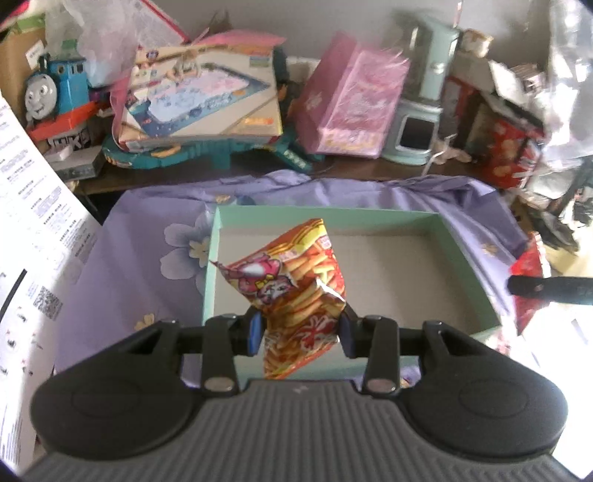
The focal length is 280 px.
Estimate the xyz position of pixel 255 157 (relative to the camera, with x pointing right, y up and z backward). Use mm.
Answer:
(-94, 175, -570)

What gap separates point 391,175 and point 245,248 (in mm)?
407

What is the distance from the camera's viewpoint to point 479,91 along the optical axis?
0.697 m

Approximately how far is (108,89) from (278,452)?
70.8 cm

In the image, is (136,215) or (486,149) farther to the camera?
(486,149)

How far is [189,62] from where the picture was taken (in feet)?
1.472

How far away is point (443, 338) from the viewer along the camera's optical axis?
0.274 feet

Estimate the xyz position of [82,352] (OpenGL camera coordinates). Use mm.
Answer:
(-272, -142, -243)

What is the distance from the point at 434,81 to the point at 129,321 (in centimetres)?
75.7

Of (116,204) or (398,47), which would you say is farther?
(398,47)

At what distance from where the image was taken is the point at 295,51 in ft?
2.370

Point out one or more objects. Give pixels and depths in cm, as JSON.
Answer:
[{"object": "shallow mint-green box", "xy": [460, 257], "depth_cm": 39.3}, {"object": "purple flowered cloth", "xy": [122, 260], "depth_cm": 35.2}, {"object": "orange snack packet", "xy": [293, 293], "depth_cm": 12.7}]

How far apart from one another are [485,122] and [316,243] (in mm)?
952

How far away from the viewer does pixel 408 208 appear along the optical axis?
543 millimetres

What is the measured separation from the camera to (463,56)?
28.71 inches

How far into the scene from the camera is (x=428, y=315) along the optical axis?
35.9 centimetres

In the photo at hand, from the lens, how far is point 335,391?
5.9 centimetres

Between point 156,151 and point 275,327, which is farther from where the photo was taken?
point 156,151
